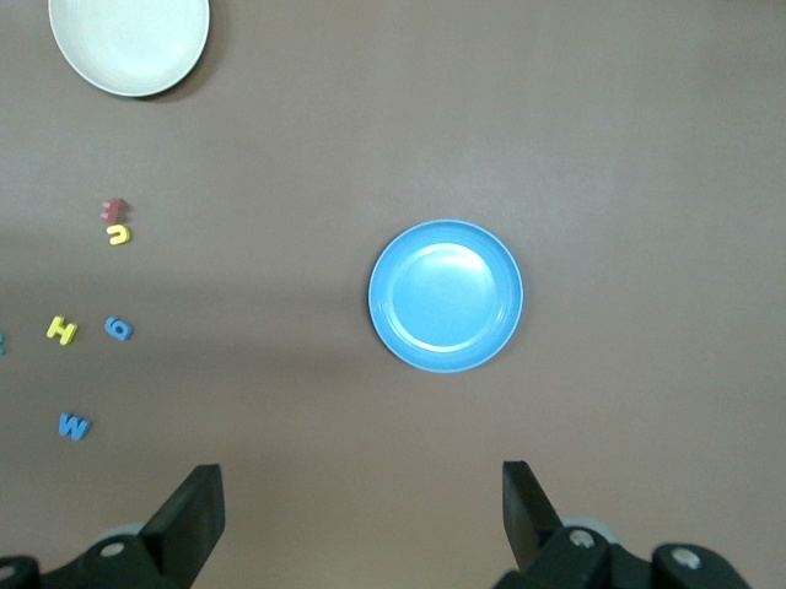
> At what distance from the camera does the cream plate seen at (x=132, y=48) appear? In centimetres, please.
60.4
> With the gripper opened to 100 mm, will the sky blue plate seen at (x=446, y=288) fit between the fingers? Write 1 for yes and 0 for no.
0
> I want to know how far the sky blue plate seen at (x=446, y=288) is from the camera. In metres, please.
0.632
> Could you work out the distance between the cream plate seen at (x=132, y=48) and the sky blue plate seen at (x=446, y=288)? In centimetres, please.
51.1
